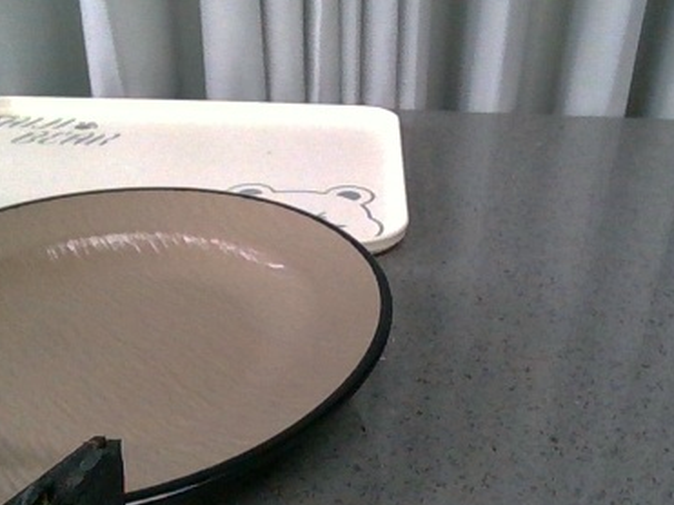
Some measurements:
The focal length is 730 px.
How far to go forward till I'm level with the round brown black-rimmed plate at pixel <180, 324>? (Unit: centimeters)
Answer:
20.0 cm
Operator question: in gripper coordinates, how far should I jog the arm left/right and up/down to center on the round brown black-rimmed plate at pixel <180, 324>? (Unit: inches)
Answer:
3.2 in to the left / 4.1 in down
